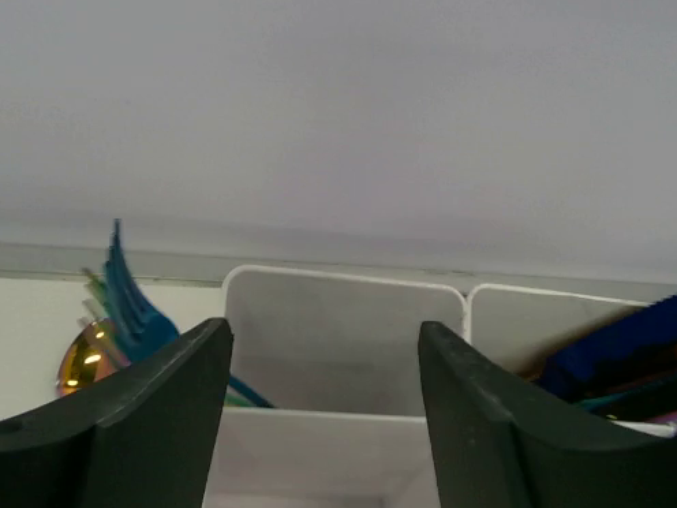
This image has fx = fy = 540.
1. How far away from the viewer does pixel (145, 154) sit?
About 11.8 inches
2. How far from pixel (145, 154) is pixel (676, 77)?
About 11.5 inches
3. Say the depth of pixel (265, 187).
About 12.9 inches
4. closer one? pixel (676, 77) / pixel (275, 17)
Pixel (275, 17)
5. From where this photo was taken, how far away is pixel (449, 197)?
About 13.6 inches
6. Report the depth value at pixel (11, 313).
About 12.3 inches
